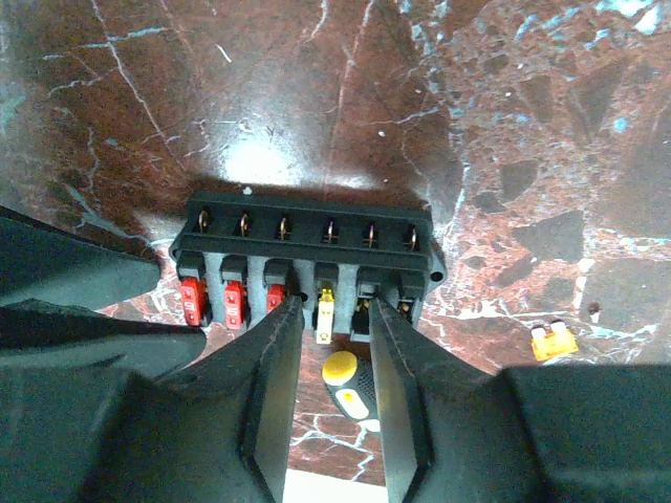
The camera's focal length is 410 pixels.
- camera depth of the central fuse box located at (316,236): 148 millimeters
- pixel (273,384) vs pixel (478,167) farther: pixel (478,167)
- nearer of pixel (137,316) and the marble worktop located at (524,157): the marble worktop located at (524,157)
- more remote of pixel (375,288) and pixel (407,379): pixel (375,288)
- depth to pixel (96,193): 161 millimeters
- viewer distance to pixel (225,285): 150 millimeters
